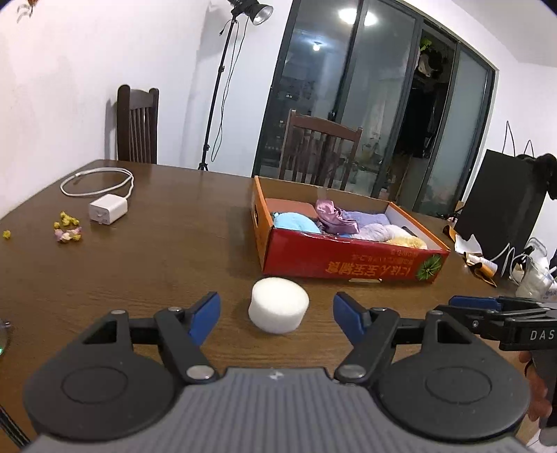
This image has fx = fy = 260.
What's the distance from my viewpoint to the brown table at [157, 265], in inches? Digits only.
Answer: 12.0
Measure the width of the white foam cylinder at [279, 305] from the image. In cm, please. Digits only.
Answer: 5.7
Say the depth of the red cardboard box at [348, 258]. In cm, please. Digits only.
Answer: 34.7
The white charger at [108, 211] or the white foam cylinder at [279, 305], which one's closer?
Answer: white foam cylinder
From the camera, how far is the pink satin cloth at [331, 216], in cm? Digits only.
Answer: 45.0
